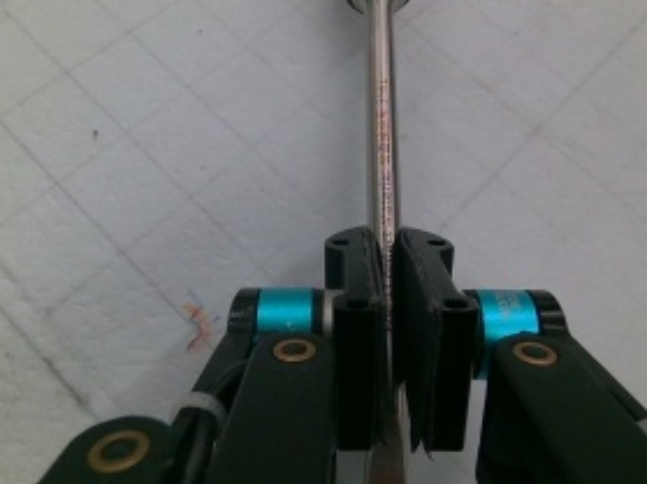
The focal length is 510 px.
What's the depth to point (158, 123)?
Approximately 12.7 centimeters
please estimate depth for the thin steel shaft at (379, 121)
Approximately 10.6 centimeters
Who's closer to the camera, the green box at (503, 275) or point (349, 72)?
I can't spot any green box.
